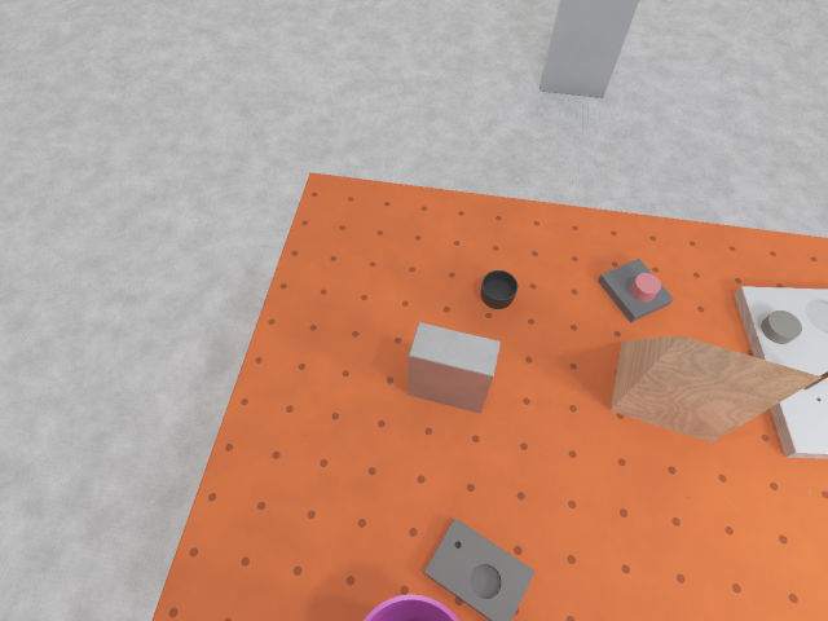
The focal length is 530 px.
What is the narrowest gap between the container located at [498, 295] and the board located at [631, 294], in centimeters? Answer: 9.8
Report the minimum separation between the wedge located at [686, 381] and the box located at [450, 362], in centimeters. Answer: 12.3
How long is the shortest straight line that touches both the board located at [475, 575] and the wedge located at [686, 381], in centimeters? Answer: 17.1
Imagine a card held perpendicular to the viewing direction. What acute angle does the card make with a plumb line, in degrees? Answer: 60
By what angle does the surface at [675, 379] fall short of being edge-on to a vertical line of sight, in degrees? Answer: 0
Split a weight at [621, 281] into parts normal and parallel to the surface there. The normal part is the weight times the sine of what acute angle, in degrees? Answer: 90
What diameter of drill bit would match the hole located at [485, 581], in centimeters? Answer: 2.6
